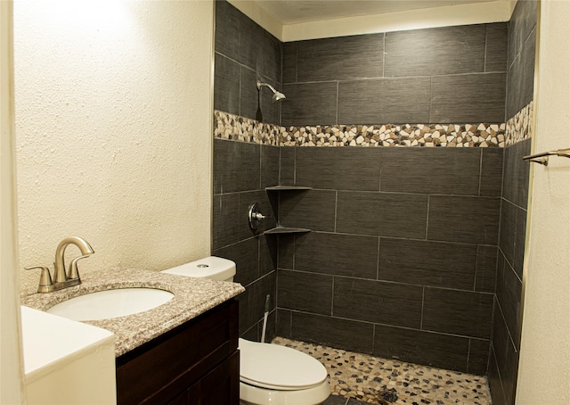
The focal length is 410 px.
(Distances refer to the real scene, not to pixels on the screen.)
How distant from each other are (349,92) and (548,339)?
1978 mm

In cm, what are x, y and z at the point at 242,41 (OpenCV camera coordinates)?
(-25, -95, 242)

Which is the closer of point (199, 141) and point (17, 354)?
point (17, 354)

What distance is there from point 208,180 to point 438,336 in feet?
5.87

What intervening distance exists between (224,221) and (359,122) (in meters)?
1.15

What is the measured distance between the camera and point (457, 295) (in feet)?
8.58

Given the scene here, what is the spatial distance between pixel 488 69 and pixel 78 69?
2.24 metres

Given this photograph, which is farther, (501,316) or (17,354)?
(501,316)

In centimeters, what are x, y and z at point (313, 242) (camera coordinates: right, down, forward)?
(20, 28, 294)

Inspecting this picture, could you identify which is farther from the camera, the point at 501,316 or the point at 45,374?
the point at 501,316

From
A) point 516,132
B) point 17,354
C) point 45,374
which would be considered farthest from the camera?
point 516,132

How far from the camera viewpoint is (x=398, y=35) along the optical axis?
2635 mm

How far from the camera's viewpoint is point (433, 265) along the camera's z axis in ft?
8.72

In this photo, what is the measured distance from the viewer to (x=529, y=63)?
173 centimetres

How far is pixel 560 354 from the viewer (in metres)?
1.05

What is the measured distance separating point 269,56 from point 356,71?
1.95 feet

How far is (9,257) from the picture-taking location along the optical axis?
0.35 meters

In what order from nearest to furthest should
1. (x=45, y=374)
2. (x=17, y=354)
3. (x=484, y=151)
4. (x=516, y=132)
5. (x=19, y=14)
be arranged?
(x=17, y=354), (x=45, y=374), (x=19, y=14), (x=516, y=132), (x=484, y=151)

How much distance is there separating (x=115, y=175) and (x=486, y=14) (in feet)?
7.57

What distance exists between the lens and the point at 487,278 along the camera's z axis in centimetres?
255

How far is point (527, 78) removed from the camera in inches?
69.7

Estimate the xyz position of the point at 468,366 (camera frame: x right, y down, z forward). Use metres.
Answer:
(1.18, 1.04, 2.62)

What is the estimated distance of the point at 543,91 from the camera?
4.59ft
